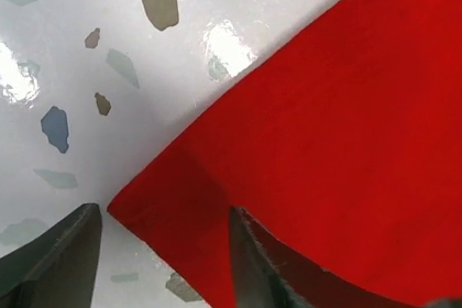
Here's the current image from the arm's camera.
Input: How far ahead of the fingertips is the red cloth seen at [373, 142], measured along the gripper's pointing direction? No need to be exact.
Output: It's 26 mm.
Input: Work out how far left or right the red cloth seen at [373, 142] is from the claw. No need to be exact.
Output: Looks like 78 mm to the right.
